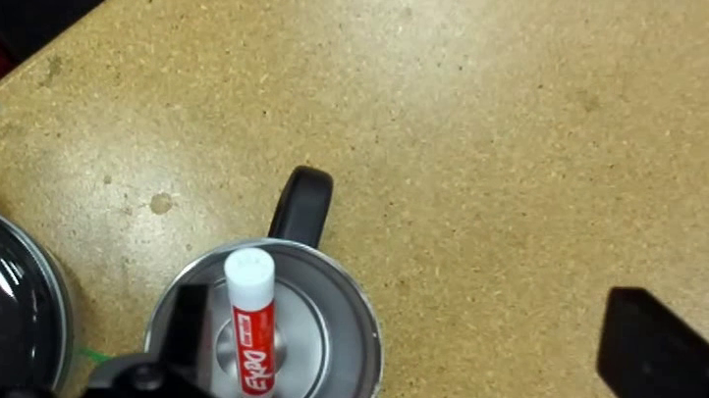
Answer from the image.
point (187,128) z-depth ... 38 cm
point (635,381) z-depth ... 15 cm
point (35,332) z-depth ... 28 cm
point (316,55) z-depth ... 40 cm
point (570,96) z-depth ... 42 cm
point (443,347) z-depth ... 38 cm
